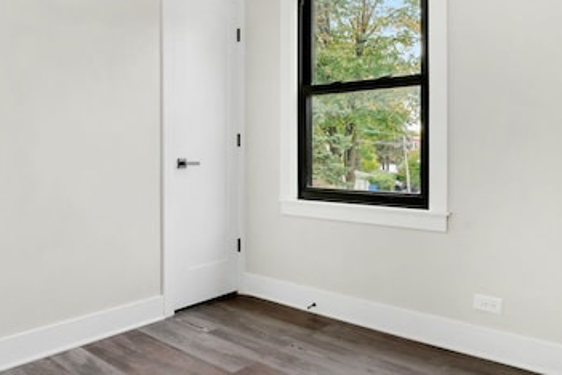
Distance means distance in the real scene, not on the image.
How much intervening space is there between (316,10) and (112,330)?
260 cm

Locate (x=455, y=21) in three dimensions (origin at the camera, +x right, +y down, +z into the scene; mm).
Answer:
(963, -951, 2978)

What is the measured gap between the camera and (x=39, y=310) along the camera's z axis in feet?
8.39

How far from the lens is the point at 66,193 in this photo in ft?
8.71

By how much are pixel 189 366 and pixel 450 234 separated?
5.41ft

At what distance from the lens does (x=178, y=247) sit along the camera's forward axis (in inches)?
134

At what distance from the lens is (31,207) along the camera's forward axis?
8.13ft

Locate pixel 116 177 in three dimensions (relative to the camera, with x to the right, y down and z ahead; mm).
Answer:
(-1027, -62, 2930)

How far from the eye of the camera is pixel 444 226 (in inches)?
121

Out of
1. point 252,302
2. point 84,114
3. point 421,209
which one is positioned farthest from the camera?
point 252,302

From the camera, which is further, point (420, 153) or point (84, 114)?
point (420, 153)

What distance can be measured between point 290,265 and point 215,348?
101cm

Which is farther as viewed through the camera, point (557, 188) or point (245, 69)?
point (245, 69)

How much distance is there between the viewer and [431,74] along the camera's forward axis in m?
3.07

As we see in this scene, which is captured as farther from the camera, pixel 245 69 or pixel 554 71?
pixel 245 69

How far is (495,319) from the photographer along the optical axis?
9.75 ft

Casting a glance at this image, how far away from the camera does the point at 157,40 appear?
313 cm

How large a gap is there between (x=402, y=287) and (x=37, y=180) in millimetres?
2256

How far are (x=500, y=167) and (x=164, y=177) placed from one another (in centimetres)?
196

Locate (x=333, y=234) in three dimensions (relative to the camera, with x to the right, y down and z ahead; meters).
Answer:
(0.33, 0.31, 3.51)

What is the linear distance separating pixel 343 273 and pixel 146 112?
5.54ft

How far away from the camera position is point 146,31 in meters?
3.05

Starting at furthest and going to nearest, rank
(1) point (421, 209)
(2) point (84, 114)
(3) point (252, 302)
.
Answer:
(3) point (252, 302) > (1) point (421, 209) > (2) point (84, 114)
